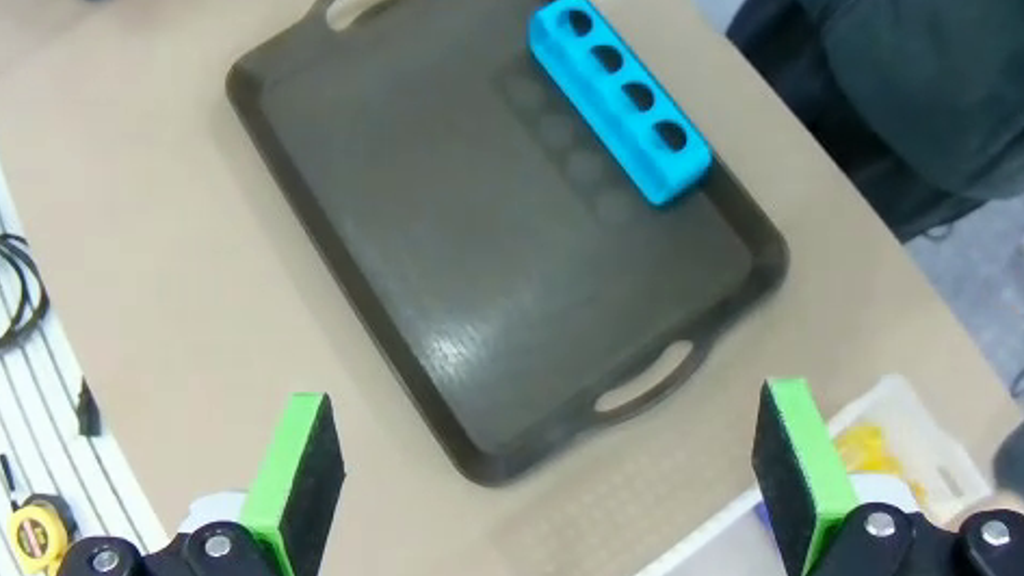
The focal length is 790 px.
(1) The low blue rack: how long? Use centimeters. Roughly is fine. Number only.
Solution: 17
(2) Length of the straight line joining the black tray at 494,247 and the low blue rack at 585,57? Use centimeters. Roughly is fine. Number only.
Solution: 16
